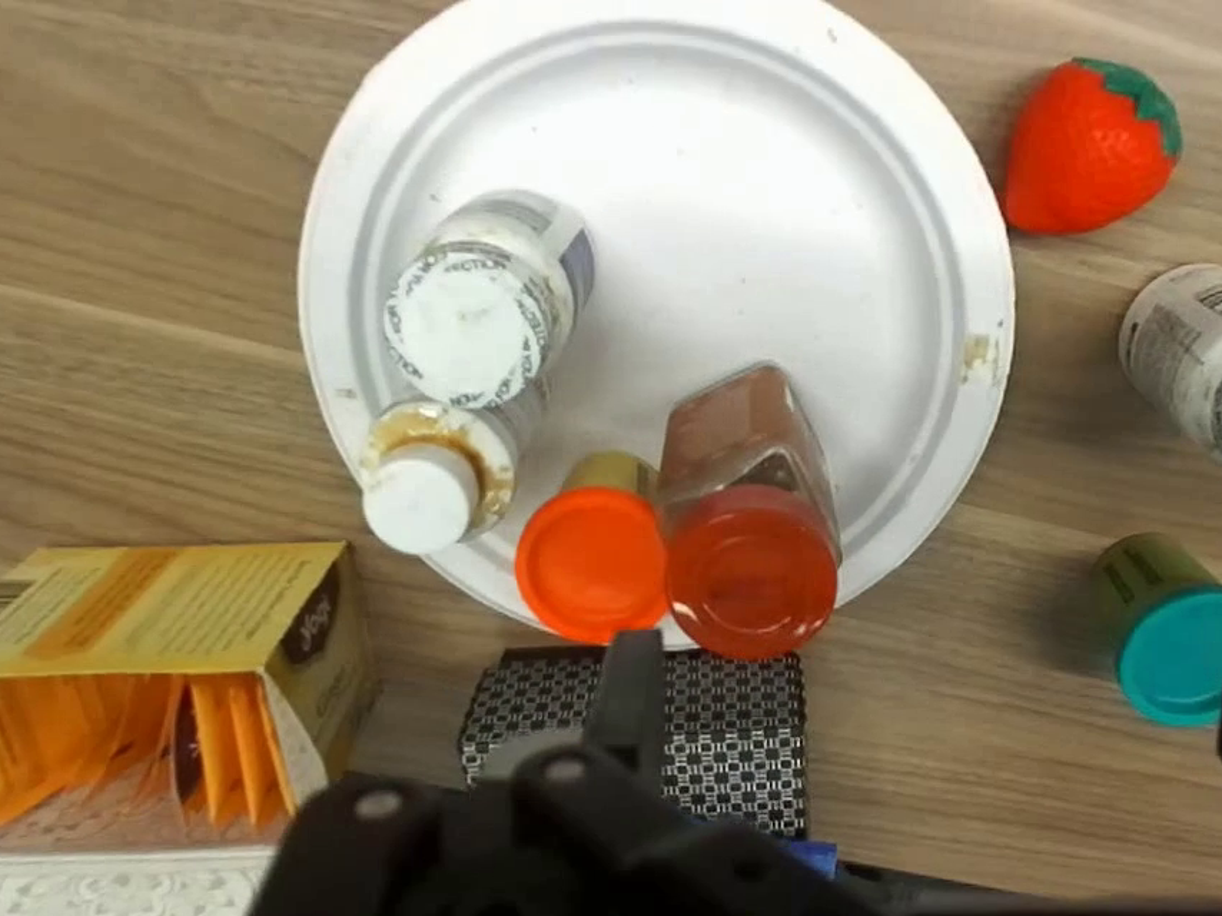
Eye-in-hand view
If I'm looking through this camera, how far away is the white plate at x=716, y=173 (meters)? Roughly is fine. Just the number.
0.32
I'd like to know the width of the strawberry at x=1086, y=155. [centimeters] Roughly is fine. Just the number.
5
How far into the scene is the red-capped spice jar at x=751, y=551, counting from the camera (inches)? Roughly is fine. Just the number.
10
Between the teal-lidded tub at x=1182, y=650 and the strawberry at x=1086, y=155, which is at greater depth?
teal-lidded tub
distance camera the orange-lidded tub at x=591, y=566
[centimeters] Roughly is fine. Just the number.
32
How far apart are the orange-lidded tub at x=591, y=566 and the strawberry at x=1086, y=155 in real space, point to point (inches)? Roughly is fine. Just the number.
7
